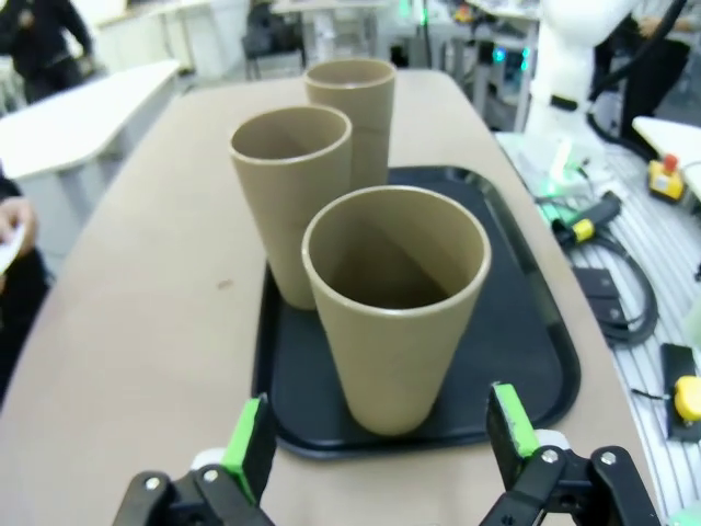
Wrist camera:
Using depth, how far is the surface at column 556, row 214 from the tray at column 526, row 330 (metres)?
0.399 m
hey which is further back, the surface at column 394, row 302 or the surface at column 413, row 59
The surface at column 413, row 59
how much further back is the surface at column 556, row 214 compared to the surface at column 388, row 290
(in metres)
0.371 m
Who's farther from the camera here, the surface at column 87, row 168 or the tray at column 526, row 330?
The surface at column 87, row 168
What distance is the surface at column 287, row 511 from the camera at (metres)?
0.237 m
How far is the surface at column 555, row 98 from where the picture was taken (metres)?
0.606 m
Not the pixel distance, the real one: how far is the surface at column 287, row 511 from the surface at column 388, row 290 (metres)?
0.168 m
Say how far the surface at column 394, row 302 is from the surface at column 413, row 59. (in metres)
2.228 m
